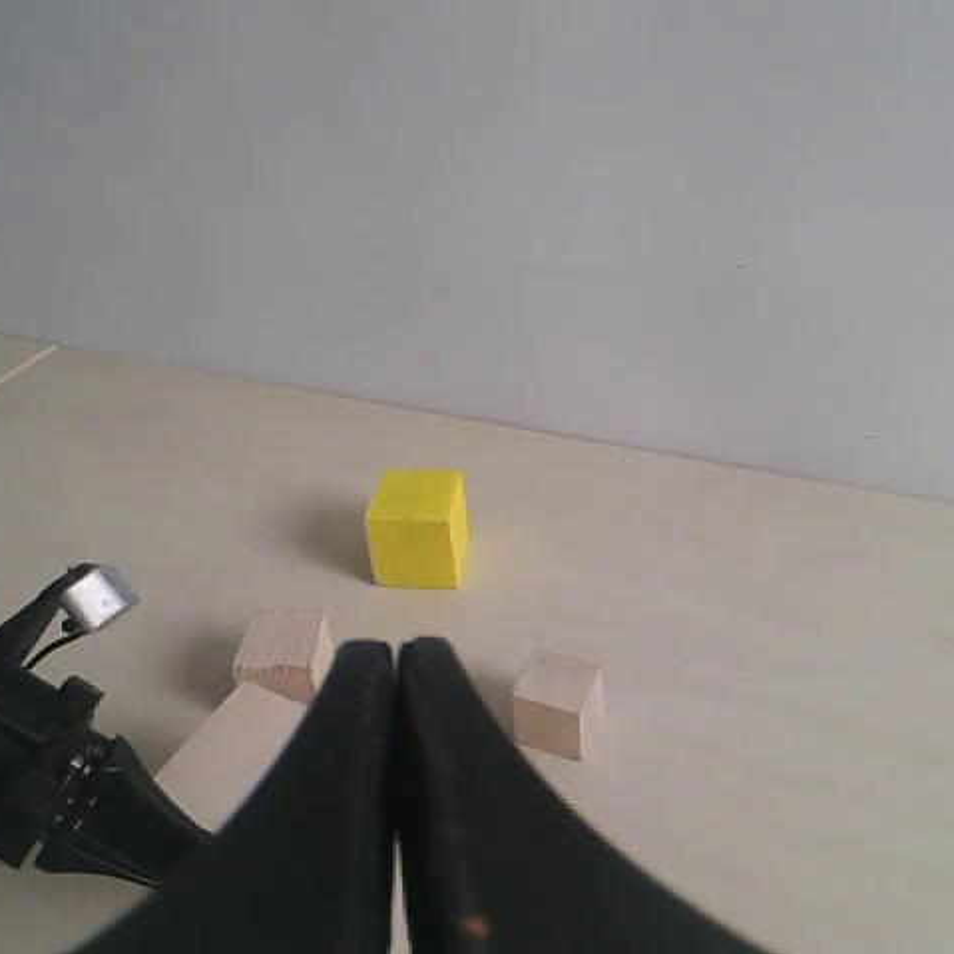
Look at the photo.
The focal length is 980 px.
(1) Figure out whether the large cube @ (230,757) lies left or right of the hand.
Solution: left
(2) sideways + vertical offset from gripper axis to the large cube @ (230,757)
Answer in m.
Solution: Shift 0.073 metres left and 0.240 metres down.
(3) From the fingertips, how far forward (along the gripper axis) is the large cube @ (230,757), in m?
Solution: 0.295 metres in the pointing direction.
